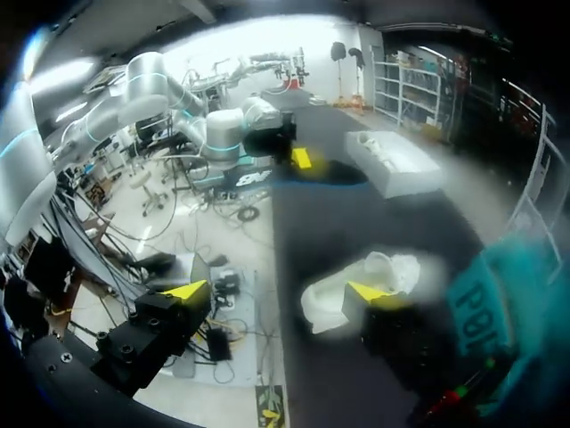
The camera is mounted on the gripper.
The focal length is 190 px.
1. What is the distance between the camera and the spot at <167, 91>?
37.5 cm
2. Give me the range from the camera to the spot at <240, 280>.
112.8 cm
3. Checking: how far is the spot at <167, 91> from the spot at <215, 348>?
115.3 cm
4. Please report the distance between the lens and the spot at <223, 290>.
104.0 cm
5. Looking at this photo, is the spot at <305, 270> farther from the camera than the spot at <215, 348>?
no
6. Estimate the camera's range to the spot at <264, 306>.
108.3 cm
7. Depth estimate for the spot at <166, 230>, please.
172.1 cm
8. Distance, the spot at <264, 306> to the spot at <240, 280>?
22.5 cm
